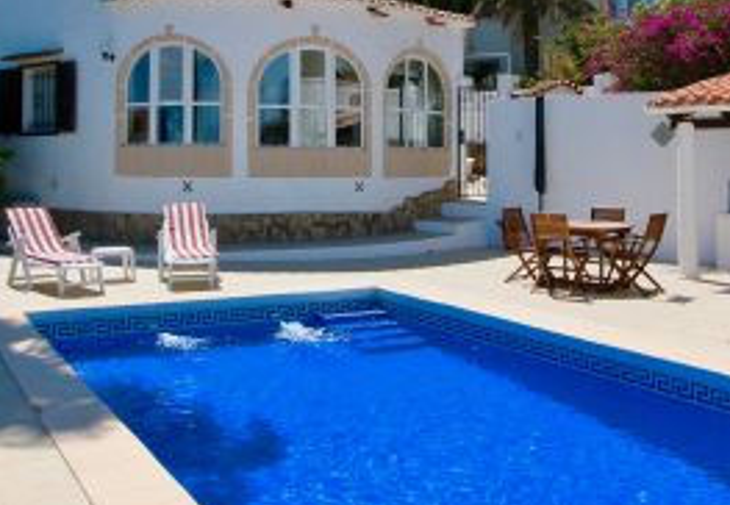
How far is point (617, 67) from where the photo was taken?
772 inches

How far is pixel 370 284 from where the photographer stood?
14424 millimetres

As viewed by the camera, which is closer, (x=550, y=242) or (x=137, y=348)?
(x=137, y=348)

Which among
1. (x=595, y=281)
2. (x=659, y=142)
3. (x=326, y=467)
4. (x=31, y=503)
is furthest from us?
(x=659, y=142)

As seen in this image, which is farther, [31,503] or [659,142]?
[659,142]

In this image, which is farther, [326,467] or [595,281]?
[595,281]

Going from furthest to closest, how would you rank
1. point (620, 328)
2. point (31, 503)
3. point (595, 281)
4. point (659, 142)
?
point (659, 142) → point (595, 281) → point (620, 328) → point (31, 503)

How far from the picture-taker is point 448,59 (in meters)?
22.0

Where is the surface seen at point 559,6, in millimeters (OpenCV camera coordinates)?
(8030, -10150, 37742)

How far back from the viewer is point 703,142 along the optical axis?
51.5 feet

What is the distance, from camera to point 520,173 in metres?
19.2

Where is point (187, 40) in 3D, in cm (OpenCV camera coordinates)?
(-365, -438, 1891)

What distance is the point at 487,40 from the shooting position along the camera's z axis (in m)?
43.4

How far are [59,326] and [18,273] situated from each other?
347 centimetres

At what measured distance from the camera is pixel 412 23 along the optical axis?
2087 centimetres

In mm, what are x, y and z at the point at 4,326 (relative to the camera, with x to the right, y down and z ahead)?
(-4262, 849, 11164)

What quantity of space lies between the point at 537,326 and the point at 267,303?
13.6ft

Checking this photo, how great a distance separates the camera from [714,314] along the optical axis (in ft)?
39.0

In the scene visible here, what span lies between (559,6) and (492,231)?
20.9m

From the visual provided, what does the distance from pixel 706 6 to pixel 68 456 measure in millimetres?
16747

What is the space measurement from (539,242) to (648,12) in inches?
392

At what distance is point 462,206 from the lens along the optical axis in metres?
21.6

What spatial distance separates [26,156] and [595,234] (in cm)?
1365
